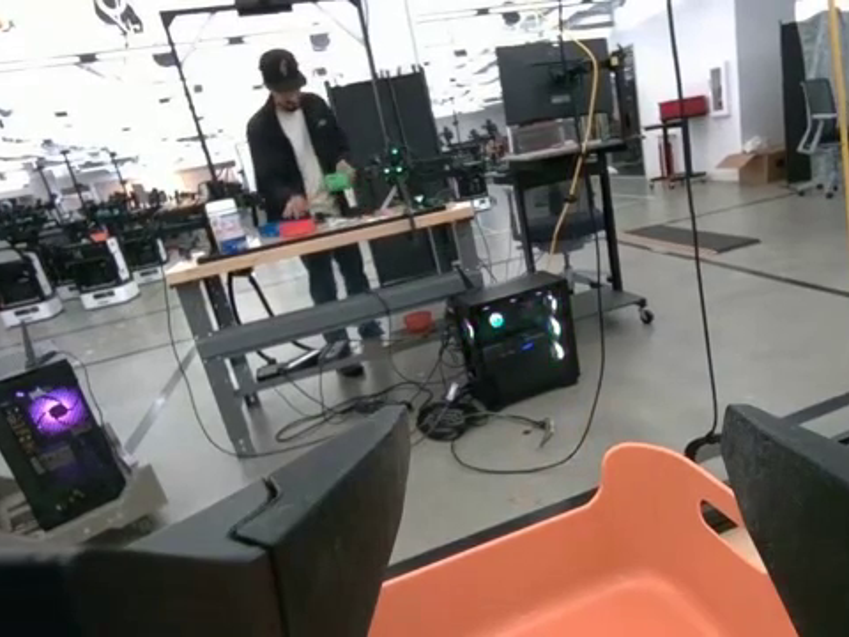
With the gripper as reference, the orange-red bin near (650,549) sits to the right.
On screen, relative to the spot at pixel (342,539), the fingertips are higher.
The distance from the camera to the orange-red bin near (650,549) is 0.308 m.
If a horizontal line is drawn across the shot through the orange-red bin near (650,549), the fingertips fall above it.
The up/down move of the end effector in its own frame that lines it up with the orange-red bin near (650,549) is 0.164 m down.
